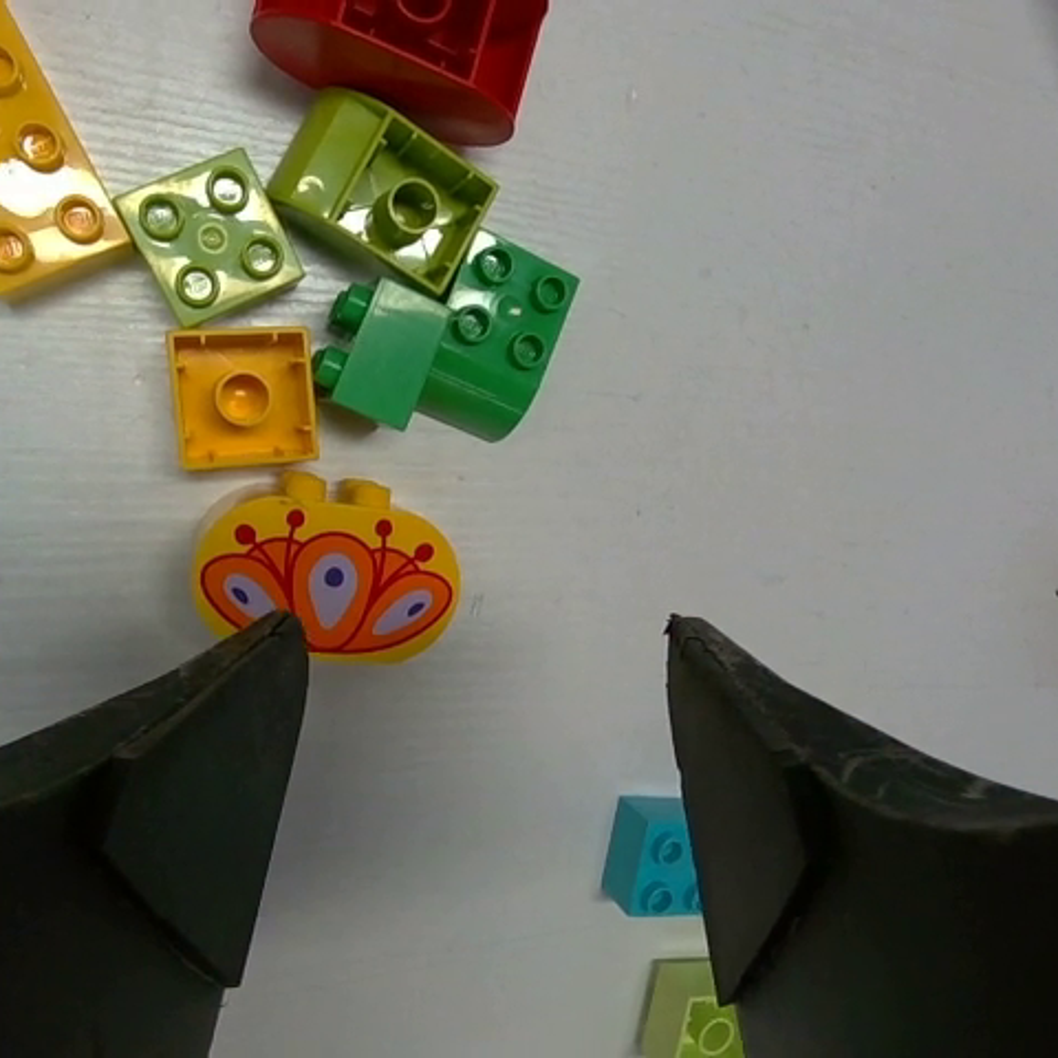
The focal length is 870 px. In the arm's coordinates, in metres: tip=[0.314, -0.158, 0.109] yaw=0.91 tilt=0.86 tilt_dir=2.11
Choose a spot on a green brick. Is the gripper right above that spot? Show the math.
Green brick: pixel (206, 230)
Spot straight below the gripper: (388, 579)
Gap right in the image ≈ -0.040 m
Gap up in the image ≈ 0.082 m
Image right, in the arm's axes = (cos(yaw), sin(yaw)) = (cos(0.91), sin(0.91)) = (0.614, 0.790)
Image up, in the arm's axes = (-sin(yaw), cos(yaw)) = (-0.790, 0.614)
Move = gap right × image right + gap up × image up = -0.040 × (0.614, 0.790) + 0.082 × (-0.790, 0.614) = (-0.089, 0.019) m
Goal = tip + move = (0.314, -0.158) + (-0.089, 0.019) = (0.225, -0.139) m
Distance to move = √((-0.089)² + 0.019²) = 0.091 m
Lined up (within 0.02 m)? 0.091 ≥ 0.02, so no
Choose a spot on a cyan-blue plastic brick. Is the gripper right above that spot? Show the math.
Cyan-blue plastic brick: pixel (651, 876)
Spot straight below the gripper: (388, 579)
Gap right in the image ≈ 0.085 m
Gap up in the image ≈ -0.099 m
Image right, in the arm's axes = (cos(yaw), sin(yaw)) = (cos(0.91), sin(0.91)) = (0.614, 0.790)
Image up, in the arm's axes = (-sin(yaw), cos(yaw)) = (-0.790, 0.614)
Move = gap right × image right + gap up × image up = 0.085 × (0.614, 0.790) + (-0.099) × (-0.790, 0.614) = (0.130, 0.006) m
Goal = tip + move = (0.314, -0.158) + (0.130, 0.006) = (0.444, -0.152) m
Distance to move = √(0.130² + 0.006²) = 0.130 m
Lined up (within 0.02 m)? 0.130 ≥ 0.02, so no
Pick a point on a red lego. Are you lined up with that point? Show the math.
Red lego: pixel (446, 60)
Spot straight below the gripper: (388, 579)
Gap right in the image ≈ 0.011 m
Gap up in the image ≈ 0.119 m
Image right, in the arm's axes = (cos(yaw), sin(yaw)) = (cos(0.91), sin(0.91)) = (0.614, 0.790)
Image up, in the arm's axes = (-sin(yaw), cos(yaw)) = (-0.790, 0.614)
Move = gap right × image right + gap up × image up = 0.011 × (0.614, 0.790) + 0.119 × (-0.790, 0.614) = (-0.087, 0.082) m
Goal = tip + move = (0.314, -0.158) + (-0.087, 0.082) = (0.227, -0.076) m
Distance to move = √((-0.087)² + 0.082²) = 0.120 m
Lined up (within 0.02 m)? 0.120 ≥ 0.02, so no
